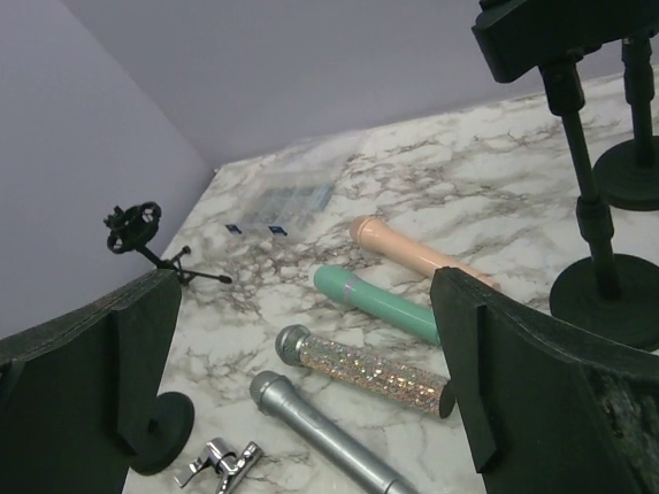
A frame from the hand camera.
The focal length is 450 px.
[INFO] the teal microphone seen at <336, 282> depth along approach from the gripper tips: 23.8 centimeters
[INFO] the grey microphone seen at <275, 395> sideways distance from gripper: 4.7 centimeters to the left
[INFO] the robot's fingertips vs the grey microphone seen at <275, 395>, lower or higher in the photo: higher
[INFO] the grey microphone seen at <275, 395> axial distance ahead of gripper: 9.7 centimeters
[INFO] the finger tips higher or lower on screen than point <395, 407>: higher
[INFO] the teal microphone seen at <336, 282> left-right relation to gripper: right
